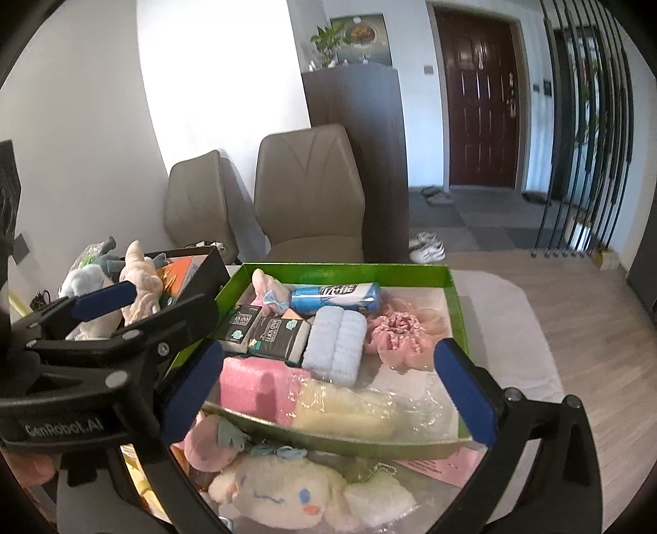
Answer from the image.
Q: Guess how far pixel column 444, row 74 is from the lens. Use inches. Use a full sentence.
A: The camera sees pixel column 444, row 74 at a depth of 66 inches.
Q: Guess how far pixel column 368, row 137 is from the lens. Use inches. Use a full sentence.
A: The camera sees pixel column 368, row 137 at a depth of 37 inches.
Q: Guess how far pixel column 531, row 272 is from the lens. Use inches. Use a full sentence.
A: The camera sees pixel column 531, row 272 at a depth of 49 inches.
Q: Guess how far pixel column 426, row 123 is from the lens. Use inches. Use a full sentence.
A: The camera sees pixel column 426, row 123 at a depth of 80 inches.
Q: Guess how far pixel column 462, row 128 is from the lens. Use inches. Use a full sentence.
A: The camera sees pixel column 462, row 128 at a depth of 80 inches.
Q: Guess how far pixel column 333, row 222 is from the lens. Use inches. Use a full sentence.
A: The camera sees pixel column 333, row 222 at a depth of 41 inches.
